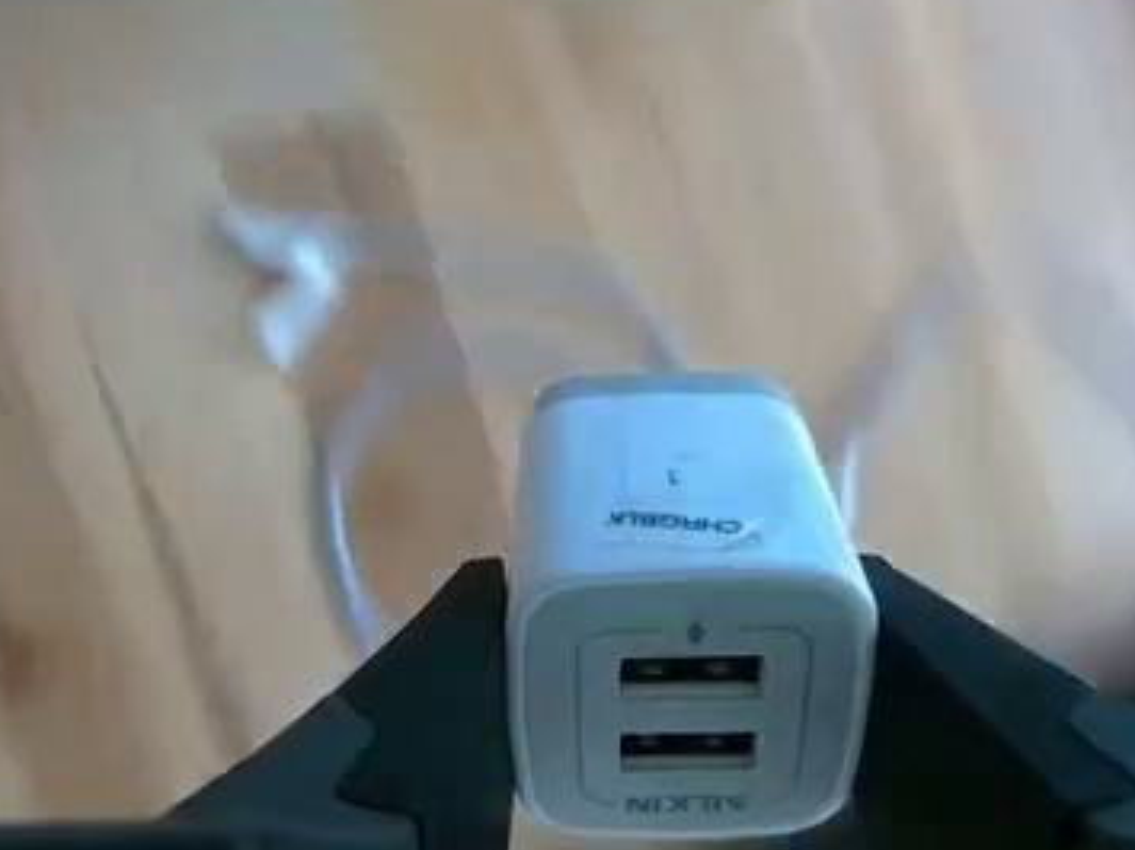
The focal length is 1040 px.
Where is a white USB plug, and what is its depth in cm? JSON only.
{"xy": [688, 589], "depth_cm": 8.2}
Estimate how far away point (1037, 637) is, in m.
0.31
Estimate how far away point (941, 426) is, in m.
0.31
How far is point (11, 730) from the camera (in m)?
0.24
